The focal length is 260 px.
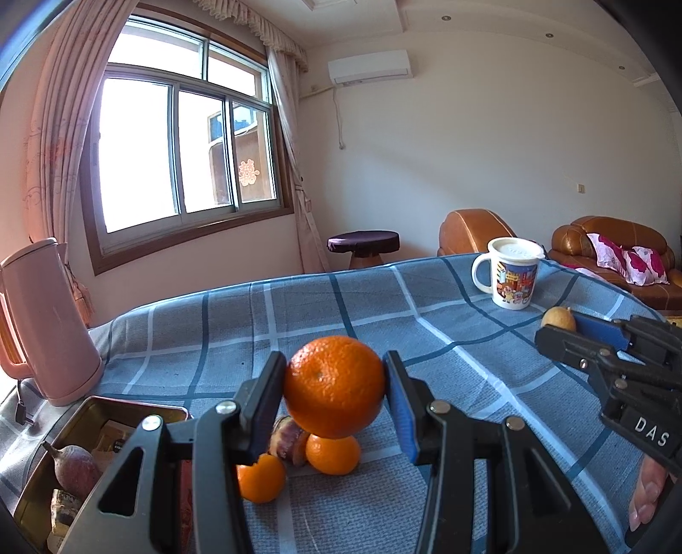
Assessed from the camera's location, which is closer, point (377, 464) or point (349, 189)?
point (377, 464)

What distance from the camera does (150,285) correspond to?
3.364ft

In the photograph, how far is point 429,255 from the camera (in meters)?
2.428

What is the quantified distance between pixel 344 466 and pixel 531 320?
34.7 cm

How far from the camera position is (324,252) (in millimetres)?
2520

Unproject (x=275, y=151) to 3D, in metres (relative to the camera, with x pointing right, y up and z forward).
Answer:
(-0.515, 1.258, 2.061)

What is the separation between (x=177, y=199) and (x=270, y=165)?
43.54 inches

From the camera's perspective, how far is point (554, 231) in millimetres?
1882

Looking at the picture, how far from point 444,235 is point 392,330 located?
1.649 metres

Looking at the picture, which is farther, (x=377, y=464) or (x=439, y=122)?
(x=439, y=122)

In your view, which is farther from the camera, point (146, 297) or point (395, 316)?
point (146, 297)

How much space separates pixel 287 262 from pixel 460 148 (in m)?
1.929

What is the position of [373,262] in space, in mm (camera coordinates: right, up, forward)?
(329, 239, 2136)

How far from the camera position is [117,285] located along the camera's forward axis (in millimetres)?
849

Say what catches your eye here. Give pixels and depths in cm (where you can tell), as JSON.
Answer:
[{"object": "counter", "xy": [490, 375], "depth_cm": 21.7}, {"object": "gold tin", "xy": [92, 409]}, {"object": "large orange", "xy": [335, 386], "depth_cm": 9.6}, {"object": "pink kettle", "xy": [47, 324]}, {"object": "dark fruit", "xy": [75, 469]}]

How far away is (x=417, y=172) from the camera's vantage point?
2163 millimetres

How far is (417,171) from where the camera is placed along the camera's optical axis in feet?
7.080

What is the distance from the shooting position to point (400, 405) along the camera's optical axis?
85 millimetres
